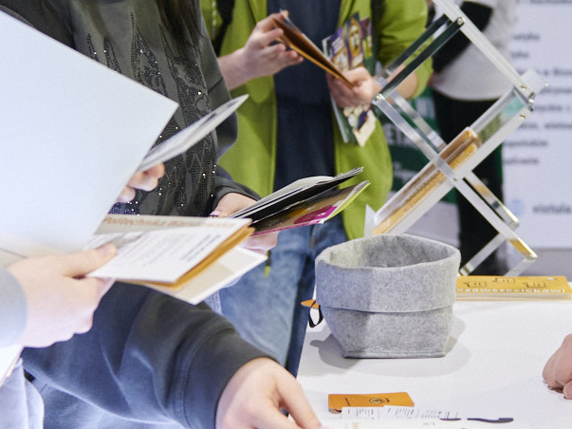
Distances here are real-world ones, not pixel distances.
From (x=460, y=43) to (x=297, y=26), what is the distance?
5.96 feet

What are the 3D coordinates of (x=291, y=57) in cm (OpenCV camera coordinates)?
(1, -32, 224)

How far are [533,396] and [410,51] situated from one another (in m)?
0.82

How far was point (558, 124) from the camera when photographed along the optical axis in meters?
5.16

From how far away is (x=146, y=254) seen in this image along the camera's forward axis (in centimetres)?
88

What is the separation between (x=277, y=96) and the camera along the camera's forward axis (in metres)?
2.50

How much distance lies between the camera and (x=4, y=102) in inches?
31.4

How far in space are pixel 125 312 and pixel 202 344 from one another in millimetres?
110

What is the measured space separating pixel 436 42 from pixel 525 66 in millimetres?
3455

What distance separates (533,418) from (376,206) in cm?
136

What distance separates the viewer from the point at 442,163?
163 cm

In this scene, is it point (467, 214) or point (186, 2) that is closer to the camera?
point (186, 2)

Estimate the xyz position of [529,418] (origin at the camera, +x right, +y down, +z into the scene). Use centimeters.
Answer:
(26, 22, 117)

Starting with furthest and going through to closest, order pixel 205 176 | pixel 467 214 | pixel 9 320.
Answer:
1. pixel 467 214
2. pixel 205 176
3. pixel 9 320

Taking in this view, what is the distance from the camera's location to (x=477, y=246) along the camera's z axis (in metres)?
4.33

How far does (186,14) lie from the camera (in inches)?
61.4

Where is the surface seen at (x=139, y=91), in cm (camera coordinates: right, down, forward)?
(-11, -9, 84)

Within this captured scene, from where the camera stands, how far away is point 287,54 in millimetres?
2231

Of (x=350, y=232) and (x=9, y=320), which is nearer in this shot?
(x=9, y=320)

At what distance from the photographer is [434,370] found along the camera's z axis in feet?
4.41

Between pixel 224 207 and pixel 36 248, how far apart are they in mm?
562

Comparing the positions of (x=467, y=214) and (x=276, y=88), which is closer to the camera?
(x=276, y=88)

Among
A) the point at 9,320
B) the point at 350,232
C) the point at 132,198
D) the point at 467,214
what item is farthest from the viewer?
the point at 467,214
